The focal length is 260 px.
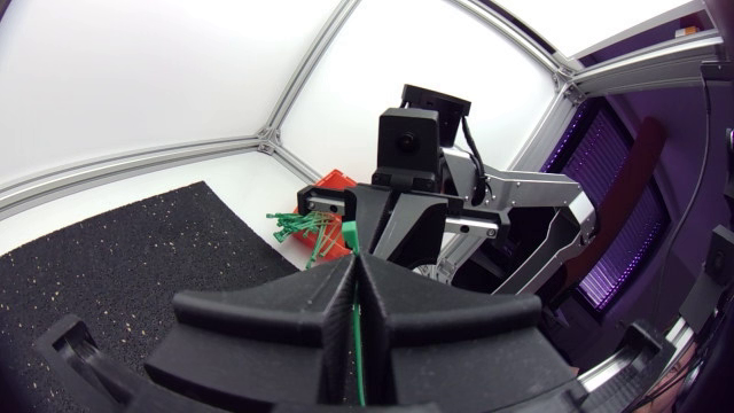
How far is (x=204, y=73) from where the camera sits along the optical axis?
0.469 meters

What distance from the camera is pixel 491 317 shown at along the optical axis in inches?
1.43

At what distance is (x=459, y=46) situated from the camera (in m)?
0.645

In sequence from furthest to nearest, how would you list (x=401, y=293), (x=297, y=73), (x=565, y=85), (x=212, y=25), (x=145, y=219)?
(x=297, y=73), (x=565, y=85), (x=212, y=25), (x=145, y=219), (x=401, y=293)

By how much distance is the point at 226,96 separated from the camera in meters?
0.585

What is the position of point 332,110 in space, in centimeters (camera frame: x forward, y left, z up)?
(79.5, 7.6, 24.1)

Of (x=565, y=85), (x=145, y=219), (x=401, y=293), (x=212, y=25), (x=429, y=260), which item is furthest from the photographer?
(x=565, y=85)

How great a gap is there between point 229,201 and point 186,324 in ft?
1.817

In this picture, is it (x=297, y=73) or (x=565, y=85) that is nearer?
(x=565, y=85)

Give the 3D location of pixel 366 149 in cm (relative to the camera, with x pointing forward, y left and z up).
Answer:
(79.3, -3.1, 11.5)

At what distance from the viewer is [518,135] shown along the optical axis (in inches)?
25.79

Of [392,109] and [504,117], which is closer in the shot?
[392,109]

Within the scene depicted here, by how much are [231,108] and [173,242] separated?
1.383ft

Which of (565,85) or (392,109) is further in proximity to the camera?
(565,85)

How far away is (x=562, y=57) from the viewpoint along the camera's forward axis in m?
0.501

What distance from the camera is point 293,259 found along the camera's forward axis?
0.503m

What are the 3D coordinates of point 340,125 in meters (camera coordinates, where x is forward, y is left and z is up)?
(0.799, 0.051, 0.192)

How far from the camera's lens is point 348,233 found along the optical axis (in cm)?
10.7

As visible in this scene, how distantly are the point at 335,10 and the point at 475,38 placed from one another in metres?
0.441

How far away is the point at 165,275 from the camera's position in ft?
0.936

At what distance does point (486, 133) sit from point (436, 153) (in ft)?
1.990

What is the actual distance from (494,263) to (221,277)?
4.881 feet

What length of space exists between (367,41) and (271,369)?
833mm
